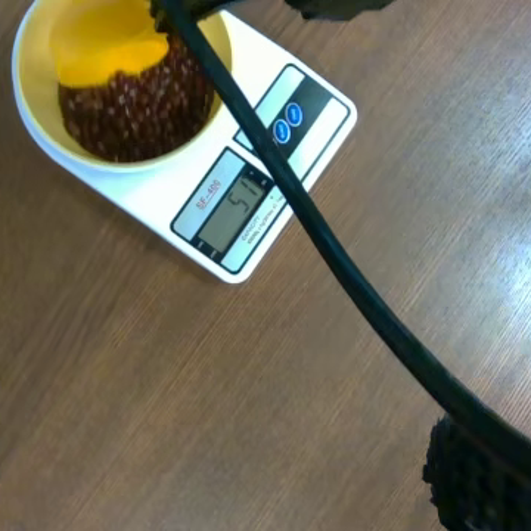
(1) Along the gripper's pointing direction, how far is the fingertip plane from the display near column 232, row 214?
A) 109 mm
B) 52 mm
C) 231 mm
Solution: C
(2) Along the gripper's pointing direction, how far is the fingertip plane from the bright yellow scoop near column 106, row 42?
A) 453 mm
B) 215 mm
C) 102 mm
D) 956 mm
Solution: B
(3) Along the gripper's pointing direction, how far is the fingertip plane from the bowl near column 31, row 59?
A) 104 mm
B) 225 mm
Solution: B
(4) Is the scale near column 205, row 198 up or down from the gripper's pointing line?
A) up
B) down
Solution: B
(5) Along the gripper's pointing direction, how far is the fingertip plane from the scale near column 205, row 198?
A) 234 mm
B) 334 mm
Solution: A
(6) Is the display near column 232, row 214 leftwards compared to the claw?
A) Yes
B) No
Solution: B
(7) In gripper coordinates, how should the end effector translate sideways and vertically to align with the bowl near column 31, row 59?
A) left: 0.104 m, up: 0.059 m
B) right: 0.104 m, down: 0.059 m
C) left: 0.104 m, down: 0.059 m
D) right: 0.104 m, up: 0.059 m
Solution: A
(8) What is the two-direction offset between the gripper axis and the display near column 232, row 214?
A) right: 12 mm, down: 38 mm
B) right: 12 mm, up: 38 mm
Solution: A
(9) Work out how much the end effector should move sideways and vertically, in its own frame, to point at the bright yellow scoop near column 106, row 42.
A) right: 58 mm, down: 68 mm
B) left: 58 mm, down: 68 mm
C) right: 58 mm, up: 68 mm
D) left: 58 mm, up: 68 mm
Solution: D
